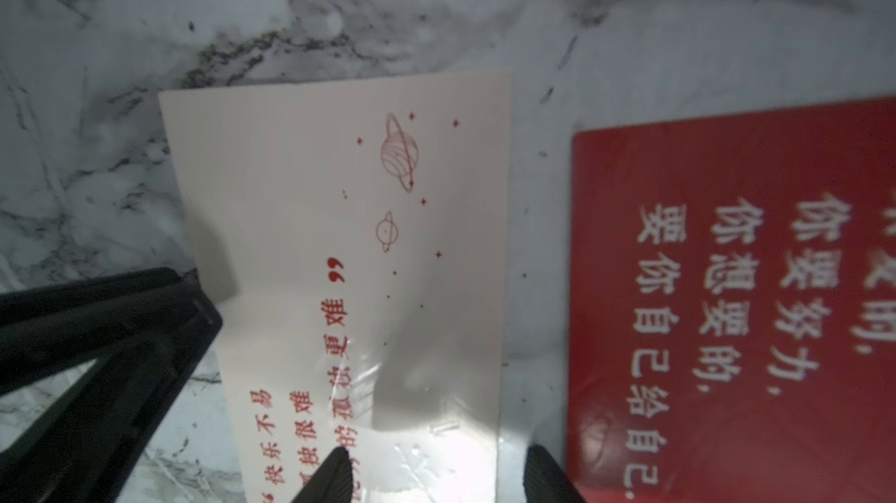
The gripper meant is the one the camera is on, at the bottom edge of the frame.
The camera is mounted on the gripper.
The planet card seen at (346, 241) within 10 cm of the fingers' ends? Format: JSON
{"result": true}
